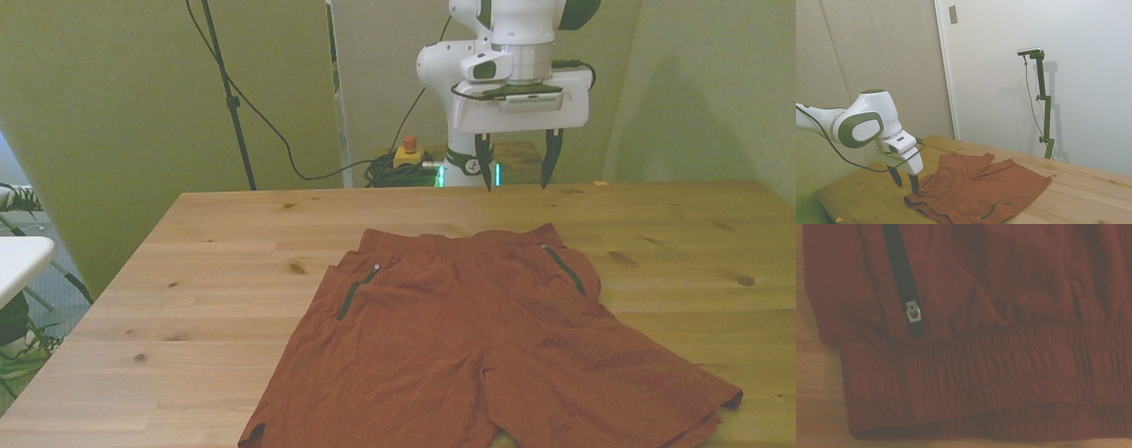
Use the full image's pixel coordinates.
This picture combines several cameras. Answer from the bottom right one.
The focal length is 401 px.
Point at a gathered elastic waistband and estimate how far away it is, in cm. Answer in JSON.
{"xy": [986, 385], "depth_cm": 22.6}
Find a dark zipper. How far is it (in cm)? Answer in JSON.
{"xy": [892, 251], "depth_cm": 22.8}
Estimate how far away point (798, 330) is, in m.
0.245
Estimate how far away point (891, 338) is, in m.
0.226
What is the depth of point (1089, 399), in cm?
22.7
